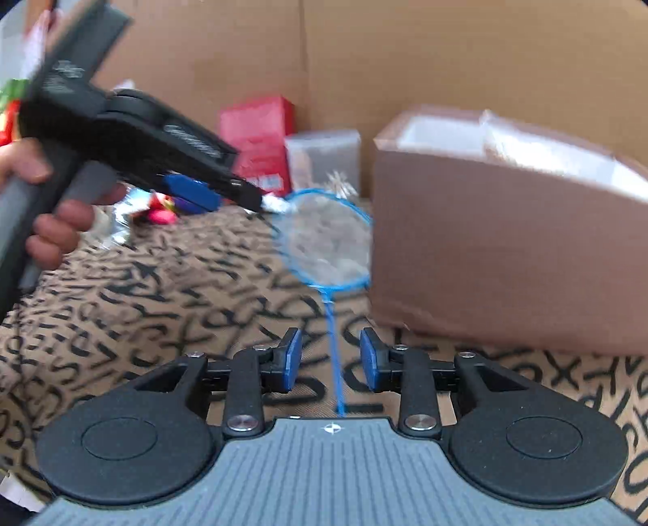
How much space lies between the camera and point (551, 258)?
0.424 ft

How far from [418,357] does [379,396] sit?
0.073m

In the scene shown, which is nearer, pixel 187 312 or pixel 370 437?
pixel 370 437

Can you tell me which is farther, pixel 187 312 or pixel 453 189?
pixel 187 312

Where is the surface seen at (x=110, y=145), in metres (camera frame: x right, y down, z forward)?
(-0.118, -0.062, 0.120)

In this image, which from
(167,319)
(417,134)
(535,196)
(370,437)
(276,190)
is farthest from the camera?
(276,190)

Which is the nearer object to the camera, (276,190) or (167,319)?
(167,319)

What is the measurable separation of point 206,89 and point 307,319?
1.361 ft

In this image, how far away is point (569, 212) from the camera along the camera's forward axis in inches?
4.45

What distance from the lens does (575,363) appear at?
0.148m

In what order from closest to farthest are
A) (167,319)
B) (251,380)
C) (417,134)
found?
(251,380), (167,319), (417,134)

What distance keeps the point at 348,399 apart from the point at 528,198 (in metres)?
0.136

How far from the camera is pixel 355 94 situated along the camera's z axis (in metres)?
0.354

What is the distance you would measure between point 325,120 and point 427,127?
0.137 m

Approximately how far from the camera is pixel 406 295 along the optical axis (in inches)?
6.97

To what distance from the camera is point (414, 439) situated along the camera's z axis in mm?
52

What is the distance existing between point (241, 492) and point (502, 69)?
0.422 meters

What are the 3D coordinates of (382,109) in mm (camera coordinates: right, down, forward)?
(64, -197, 353)

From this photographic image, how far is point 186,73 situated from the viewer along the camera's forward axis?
0.388m

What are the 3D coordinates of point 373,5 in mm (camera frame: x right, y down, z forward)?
(50, -321, 275)

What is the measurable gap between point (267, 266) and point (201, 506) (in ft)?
0.778

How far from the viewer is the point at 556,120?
277 millimetres

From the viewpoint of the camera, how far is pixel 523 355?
163 mm
